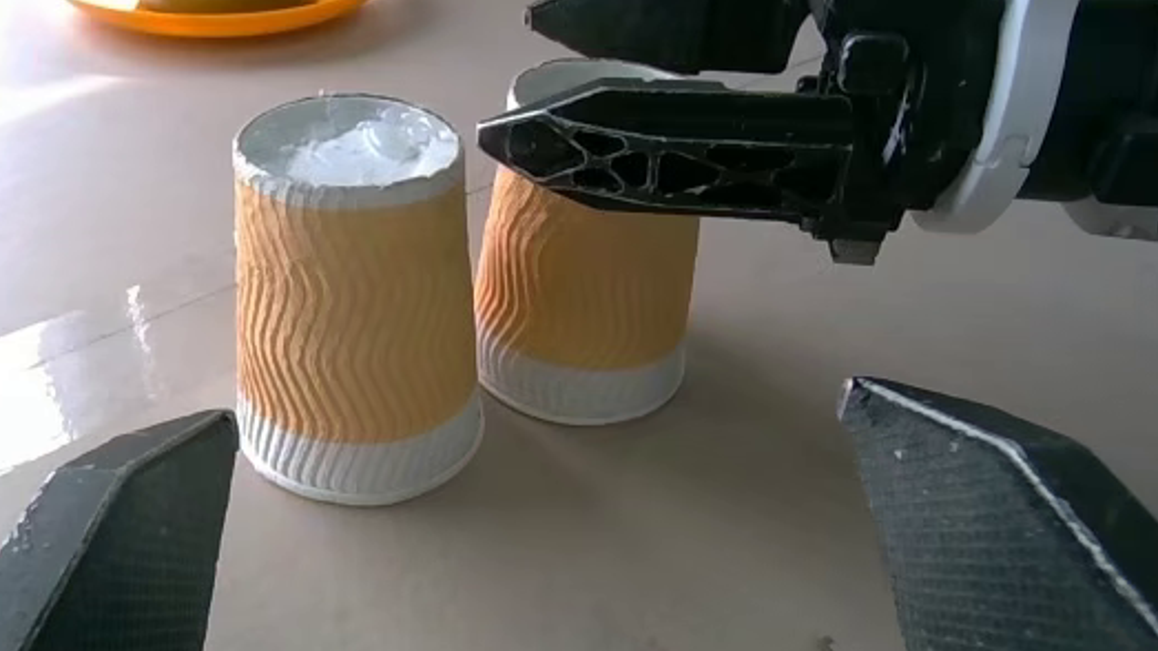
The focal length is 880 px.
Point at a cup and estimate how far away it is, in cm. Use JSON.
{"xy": [357, 342], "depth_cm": 22.0}
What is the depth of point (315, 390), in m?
0.227
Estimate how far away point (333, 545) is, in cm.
23.9
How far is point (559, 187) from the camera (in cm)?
21.5
